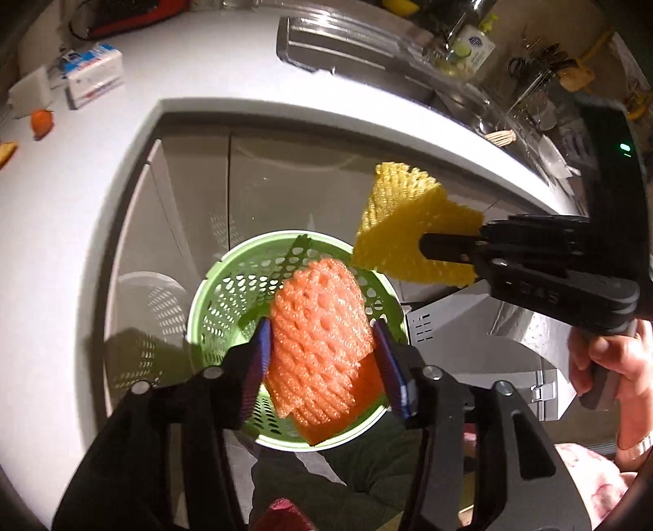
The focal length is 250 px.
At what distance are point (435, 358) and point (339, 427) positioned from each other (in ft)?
3.11

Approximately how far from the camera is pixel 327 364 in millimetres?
97

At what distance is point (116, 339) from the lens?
0.441ft

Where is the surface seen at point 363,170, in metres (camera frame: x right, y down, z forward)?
(0.051, -0.118, 0.291)

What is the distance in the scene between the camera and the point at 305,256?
35.4cm

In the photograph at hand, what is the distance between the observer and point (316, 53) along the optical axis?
0.46 meters

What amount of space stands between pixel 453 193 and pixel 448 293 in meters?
0.69

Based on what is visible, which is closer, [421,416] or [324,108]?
[421,416]

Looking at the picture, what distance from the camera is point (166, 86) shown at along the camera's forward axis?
15.8cm

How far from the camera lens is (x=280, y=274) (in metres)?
0.40

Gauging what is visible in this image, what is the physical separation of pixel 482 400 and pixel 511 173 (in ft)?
1.36

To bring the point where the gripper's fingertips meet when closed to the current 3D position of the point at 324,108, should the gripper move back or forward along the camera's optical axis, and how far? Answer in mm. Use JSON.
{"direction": "forward", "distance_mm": 69}

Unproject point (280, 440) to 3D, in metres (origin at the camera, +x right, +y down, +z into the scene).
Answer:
(-0.042, 0.182, 0.214)

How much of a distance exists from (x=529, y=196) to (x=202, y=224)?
1.883 feet

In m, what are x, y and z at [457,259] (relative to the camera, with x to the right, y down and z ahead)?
(0.083, -0.004, 0.138)

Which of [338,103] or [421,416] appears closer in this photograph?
[421,416]

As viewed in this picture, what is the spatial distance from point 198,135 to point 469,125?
2.807ft

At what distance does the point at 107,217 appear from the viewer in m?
0.11

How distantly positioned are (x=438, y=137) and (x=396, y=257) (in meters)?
0.19

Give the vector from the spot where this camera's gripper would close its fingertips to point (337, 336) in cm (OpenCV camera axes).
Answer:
(0.7, -0.5, -2.9)

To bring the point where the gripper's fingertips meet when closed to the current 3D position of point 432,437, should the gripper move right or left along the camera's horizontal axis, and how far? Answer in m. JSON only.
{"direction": "right", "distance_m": 0.029}

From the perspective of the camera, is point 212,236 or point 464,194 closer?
point 464,194

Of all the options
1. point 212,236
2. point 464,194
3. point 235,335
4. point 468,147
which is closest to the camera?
point 468,147

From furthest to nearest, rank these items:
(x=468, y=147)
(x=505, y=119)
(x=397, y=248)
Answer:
(x=505, y=119)
(x=468, y=147)
(x=397, y=248)

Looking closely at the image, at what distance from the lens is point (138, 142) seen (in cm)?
13.8

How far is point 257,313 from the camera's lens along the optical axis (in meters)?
0.48

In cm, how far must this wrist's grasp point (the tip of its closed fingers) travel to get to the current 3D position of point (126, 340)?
16.1
